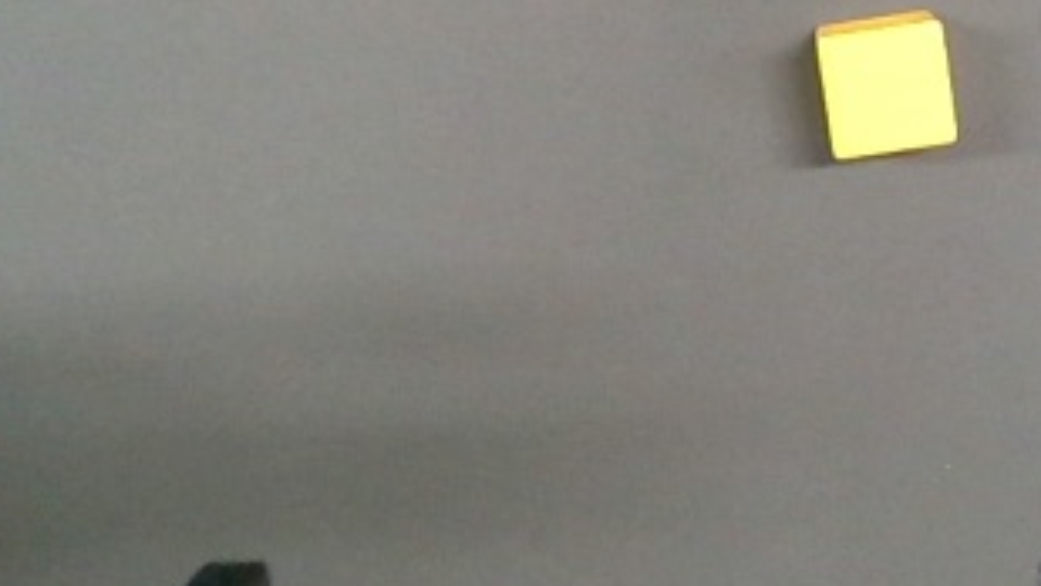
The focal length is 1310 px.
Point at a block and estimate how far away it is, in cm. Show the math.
Pixel: (884, 89)
Edges: (877, 14), (896, 158)
Size in pixels = √((896 - 877)² + (158 - 14)²) = 145 px
True size ≈ 5.9 cm
Depth = focal length × true size / size in pixels = 1310 × 5.9 / 145 = 53.3 cm
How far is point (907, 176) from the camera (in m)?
0.58
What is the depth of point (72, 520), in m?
0.63
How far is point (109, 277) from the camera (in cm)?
60.6
